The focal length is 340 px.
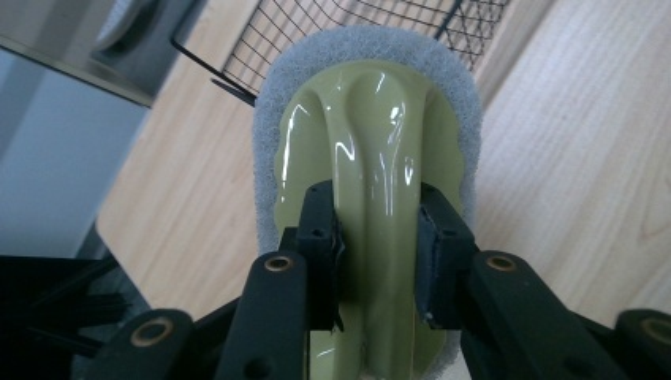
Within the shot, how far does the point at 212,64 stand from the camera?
389 mm

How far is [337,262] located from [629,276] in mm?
193

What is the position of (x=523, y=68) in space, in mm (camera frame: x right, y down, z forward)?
(127, -82, 231)

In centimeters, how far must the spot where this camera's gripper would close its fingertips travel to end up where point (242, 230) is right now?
23.0

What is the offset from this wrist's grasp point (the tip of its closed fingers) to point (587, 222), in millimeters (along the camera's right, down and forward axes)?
(137, 11, 85)

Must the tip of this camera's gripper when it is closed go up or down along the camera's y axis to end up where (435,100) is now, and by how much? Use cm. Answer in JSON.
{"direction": "up", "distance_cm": 3.2}

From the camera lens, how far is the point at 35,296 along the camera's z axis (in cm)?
114.1

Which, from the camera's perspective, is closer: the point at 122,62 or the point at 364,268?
the point at 364,268

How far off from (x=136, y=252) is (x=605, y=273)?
0.431 metres

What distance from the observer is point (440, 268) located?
0.076 m

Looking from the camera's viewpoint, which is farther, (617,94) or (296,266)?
(617,94)

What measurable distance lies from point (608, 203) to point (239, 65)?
0.339 m

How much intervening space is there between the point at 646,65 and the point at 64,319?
1.521m

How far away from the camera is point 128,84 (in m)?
1.448

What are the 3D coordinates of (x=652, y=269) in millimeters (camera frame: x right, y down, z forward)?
(168, 42, 181)

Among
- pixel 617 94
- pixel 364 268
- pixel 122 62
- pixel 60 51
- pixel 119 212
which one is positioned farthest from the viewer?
pixel 122 62

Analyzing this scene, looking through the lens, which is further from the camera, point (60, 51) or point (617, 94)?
point (60, 51)

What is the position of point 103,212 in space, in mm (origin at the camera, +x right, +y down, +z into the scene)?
(-299, 29, 440)

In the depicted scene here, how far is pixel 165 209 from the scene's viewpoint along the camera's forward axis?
381 millimetres

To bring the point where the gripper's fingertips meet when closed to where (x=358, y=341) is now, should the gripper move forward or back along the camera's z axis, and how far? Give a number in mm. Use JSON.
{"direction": "back", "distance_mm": 25}

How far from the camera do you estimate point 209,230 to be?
0.341 meters

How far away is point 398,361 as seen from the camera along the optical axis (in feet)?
0.290

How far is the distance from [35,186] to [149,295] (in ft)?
3.688

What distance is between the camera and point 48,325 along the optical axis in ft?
3.630

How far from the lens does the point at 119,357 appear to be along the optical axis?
5.2cm

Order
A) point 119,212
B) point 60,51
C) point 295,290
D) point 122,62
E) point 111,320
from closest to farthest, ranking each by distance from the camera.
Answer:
point 295,290
point 119,212
point 60,51
point 111,320
point 122,62

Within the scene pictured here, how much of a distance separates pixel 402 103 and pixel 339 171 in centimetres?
2.3
